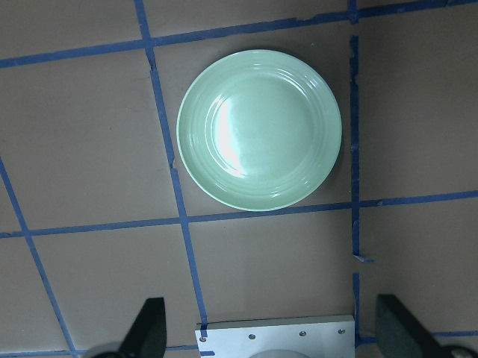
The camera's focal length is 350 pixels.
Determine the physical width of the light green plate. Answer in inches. 7.9
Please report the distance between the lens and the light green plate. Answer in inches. 17.2
